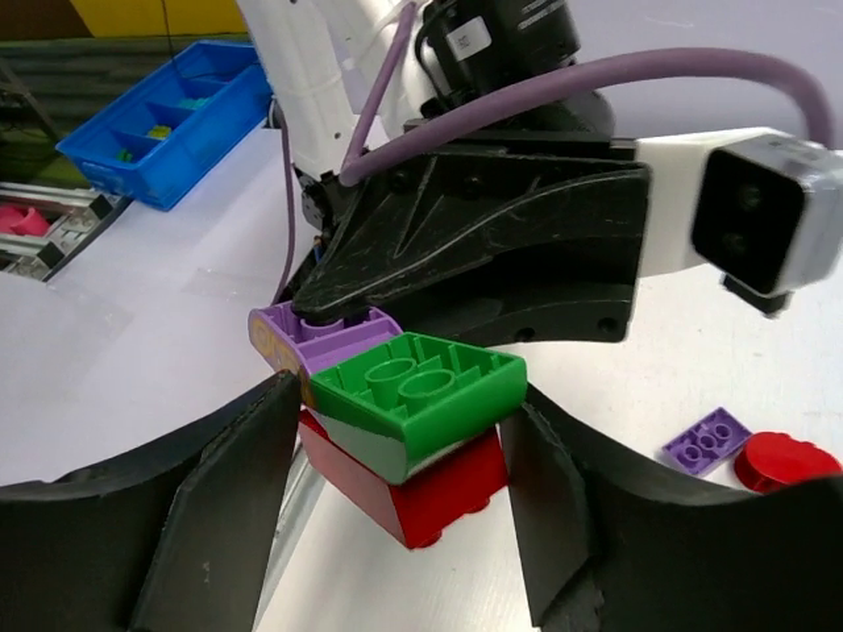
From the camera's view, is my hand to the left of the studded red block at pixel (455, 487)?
Yes

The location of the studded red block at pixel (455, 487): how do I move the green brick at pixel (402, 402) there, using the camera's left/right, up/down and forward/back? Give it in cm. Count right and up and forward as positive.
+1.2, -2.3, +1.5

